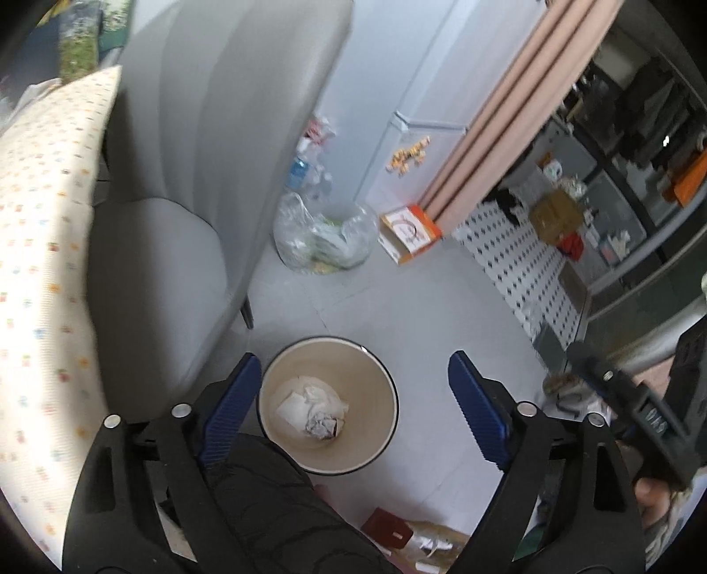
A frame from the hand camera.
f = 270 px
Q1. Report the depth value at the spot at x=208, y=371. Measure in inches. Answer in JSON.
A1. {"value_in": 28.0}

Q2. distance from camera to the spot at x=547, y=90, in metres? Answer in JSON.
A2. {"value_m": 0.601}

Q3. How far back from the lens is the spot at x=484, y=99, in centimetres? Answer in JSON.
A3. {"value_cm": 78.1}

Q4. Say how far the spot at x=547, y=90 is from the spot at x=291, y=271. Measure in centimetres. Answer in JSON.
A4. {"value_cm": 120.0}

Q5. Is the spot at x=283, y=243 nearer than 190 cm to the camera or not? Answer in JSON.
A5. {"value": true}

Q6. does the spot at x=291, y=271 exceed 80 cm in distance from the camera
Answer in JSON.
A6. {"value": true}

